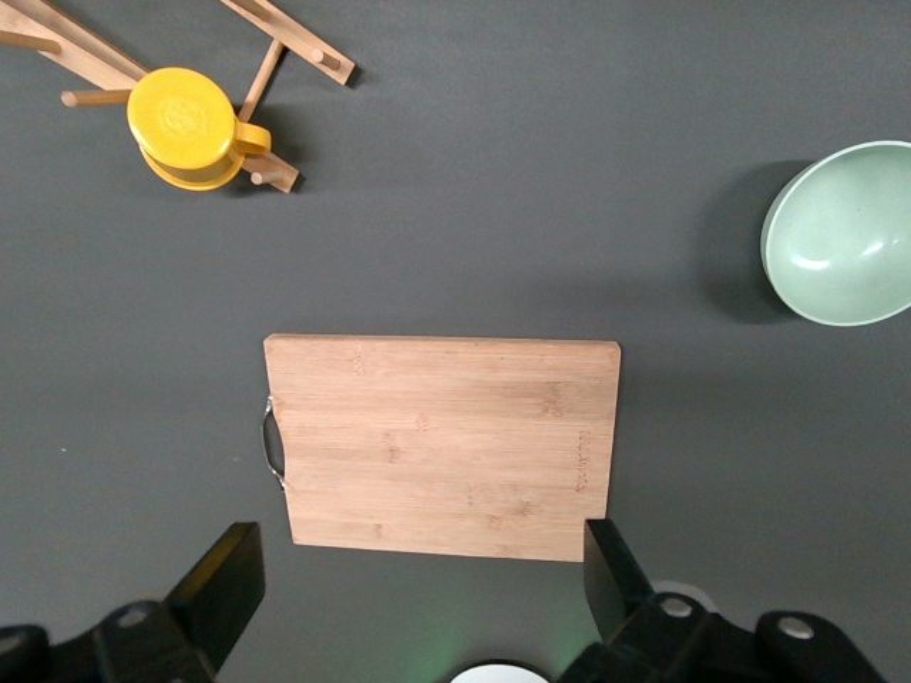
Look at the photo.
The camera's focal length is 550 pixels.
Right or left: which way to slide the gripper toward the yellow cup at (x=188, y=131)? Left
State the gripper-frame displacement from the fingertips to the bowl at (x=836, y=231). 12.3in to the right; 5.2in up; 11.3in forward
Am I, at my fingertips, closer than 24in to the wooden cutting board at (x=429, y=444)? Yes
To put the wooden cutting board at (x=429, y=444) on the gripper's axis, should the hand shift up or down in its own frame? Down
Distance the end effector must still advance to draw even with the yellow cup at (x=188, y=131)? Roughly 8.8in
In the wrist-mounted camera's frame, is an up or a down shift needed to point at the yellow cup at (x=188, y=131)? Up
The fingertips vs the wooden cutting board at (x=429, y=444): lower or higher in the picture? Lower
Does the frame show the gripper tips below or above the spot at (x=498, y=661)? Above
